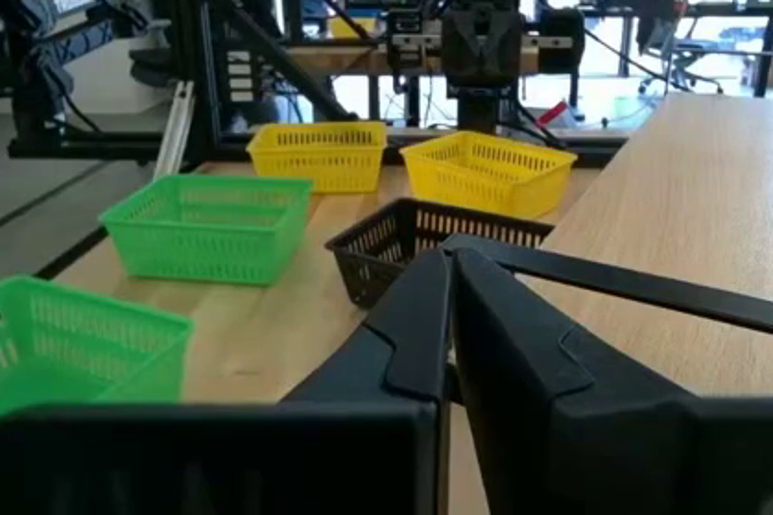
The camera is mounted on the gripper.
Suppose the picture is rotated 270 degrees counterclockwise. Is the green basket at pixel column 209, row 227 then in the top or bottom half? top
Looking at this photo's reflection in a mirror, which side of the picture is the green basket at pixel column 209, row 227 on, right or left? right
